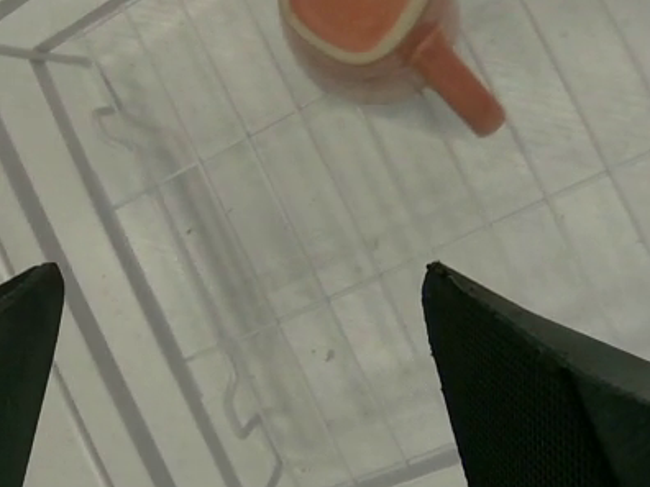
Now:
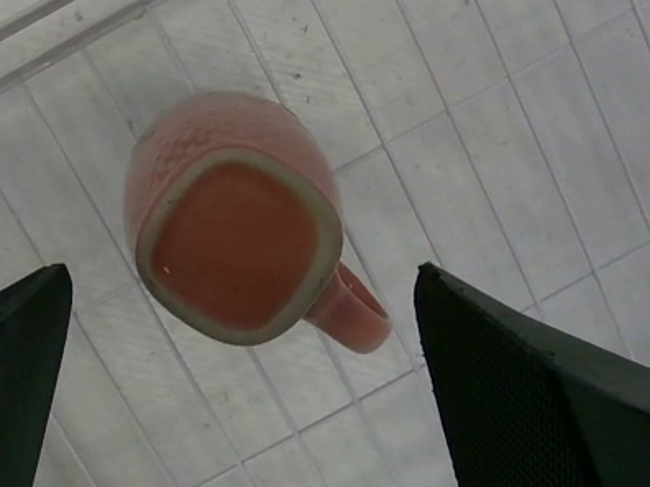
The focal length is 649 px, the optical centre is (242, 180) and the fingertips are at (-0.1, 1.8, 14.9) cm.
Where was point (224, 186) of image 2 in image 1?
out of view
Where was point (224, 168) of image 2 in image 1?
out of view
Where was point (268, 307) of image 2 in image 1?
[374, 34]
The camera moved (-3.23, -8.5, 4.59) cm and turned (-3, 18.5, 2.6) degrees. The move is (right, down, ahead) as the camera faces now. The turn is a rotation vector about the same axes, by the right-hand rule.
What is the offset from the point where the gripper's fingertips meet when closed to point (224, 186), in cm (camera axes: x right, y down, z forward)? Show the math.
Match in image 1: out of view, so can't triangulate
Depth by eye ~ 14.7 cm
Right of the camera = (x - centre x) * depth / focal length = (224 - 242) * 14.7 / 649 = -0.4 cm
Down from the camera = (y - centre y) * depth / focal length = (186 - 180) * 14.7 / 649 = 0.1 cm
From the fingertips = (right, down, depth) - fingertips = (-0.4, 0.1, 14.7) - (-0.1, 1.8, 14.9) = (-0.3, -1.7, -0.2) cm
Between the fingers? maybe
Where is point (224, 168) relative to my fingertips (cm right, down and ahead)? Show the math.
Match in image 1: out of view, so can't triangulate
Depth by eye ~ 14.6 cm
Right of the camera = (x - centre x) * depth / focal length = (224 - 242) * 14.6 / 649 = -0.4 cm
Down from the camera = (y - centre y) * depth / focal length = (168 - 180) * 14.6 / 649 = -0.3 cm
From the fingertips = (right, down, depth) - fingertips = (-0.4, -0.3, 14.6) - (-0.1, 1.8, 14.9) = (-0.3, -2.1, -0.3) cm
Between the fingers? maybe
